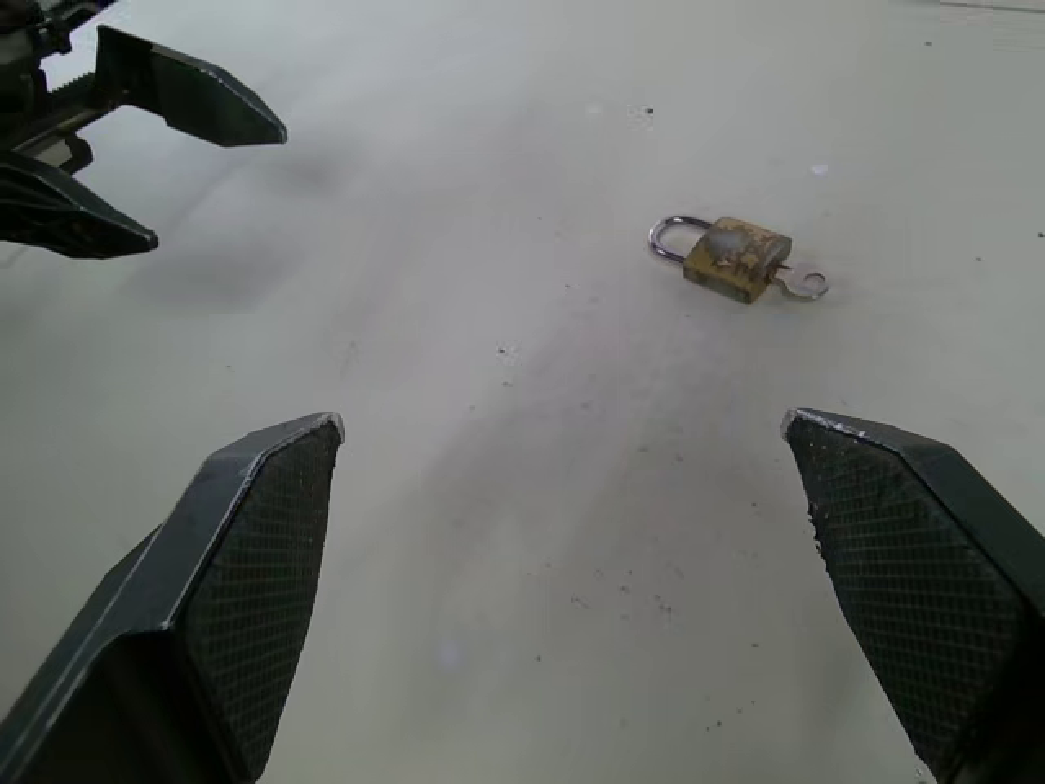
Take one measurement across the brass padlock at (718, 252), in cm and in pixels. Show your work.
Actual size ≈ 5.9 cm
Edge pixels: (653, 228), (824, 292)
Apparent size = √((824 − 653)² + (292 − 228)²) = 183 px
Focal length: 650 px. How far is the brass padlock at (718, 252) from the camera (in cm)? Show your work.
Depth = focal length × actual size / apparent size = 650 × 5.9 / 183 = 21.0 cm
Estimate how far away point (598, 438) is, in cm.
18.0
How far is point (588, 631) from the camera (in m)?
0.150
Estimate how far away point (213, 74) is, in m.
0.239
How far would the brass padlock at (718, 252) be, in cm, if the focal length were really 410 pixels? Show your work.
Depth = focal length × actual size / apparent size = 410 × 5.9 / 183 = 13.2 cm
